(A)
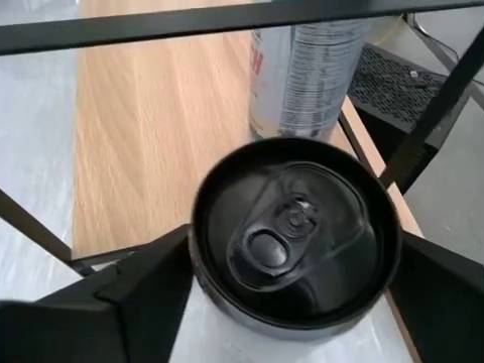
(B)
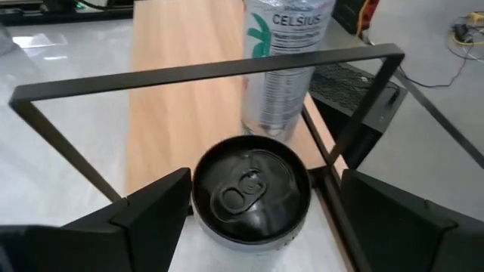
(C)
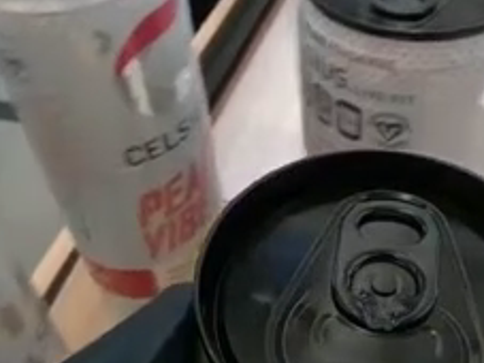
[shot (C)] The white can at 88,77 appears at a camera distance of 0.19 meters.
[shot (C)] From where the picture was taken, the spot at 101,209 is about 0.22 meters away.
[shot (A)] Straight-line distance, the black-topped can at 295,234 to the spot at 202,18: 0.07 meters.
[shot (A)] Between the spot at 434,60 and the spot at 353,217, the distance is 2.04 meters.
